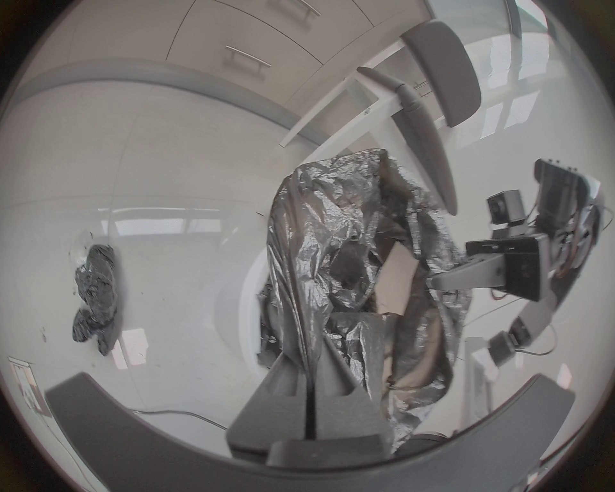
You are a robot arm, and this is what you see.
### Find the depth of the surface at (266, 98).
Approx. 19.6 in.

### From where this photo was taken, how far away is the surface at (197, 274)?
Approx. 12.1 in.

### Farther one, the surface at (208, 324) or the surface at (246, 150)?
The surface at (246, 150).

